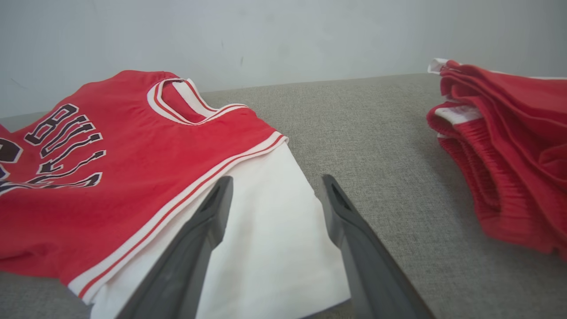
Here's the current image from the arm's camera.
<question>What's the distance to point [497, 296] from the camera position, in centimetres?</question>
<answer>10.0 cm.</answer>
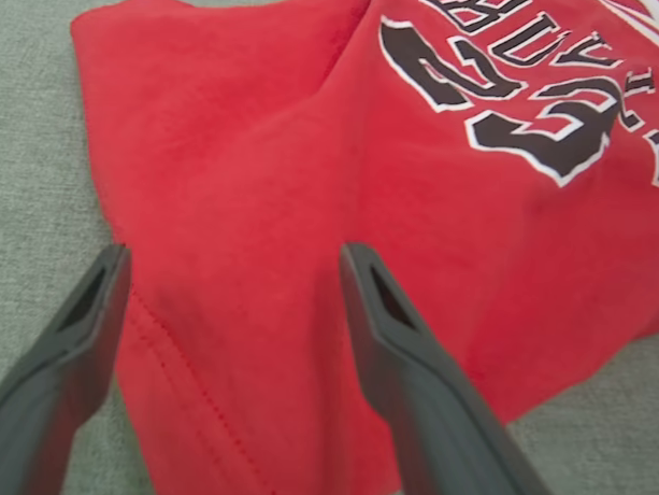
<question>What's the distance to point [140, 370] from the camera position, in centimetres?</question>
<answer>12.5 cm.</answer>
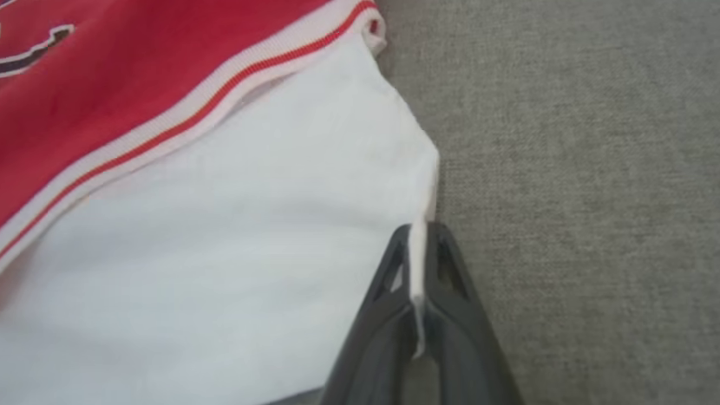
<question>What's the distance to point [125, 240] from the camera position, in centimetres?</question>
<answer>13.6 cm.</answer>
